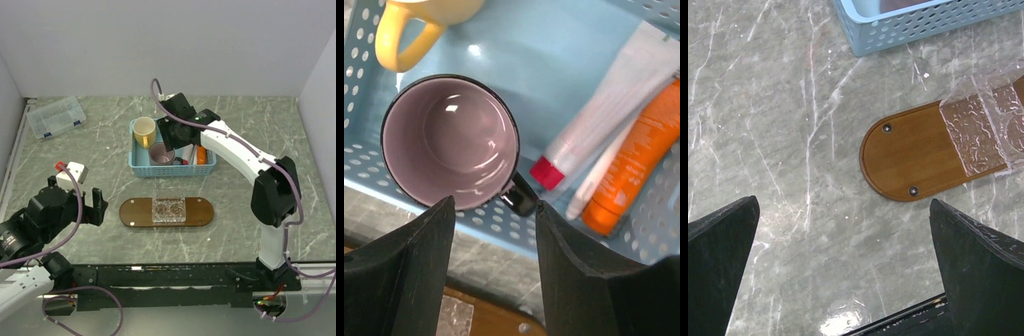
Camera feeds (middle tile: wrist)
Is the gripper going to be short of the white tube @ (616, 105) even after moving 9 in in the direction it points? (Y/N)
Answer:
N
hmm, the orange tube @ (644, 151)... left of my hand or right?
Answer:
right
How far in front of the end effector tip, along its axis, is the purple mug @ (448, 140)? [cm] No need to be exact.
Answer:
approx. 11 cm
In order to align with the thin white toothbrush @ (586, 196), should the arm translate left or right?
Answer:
right
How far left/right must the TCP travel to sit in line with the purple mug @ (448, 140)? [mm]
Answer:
left by 46 mm
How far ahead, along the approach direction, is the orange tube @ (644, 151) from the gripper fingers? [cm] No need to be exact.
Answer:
approx. 9 cm
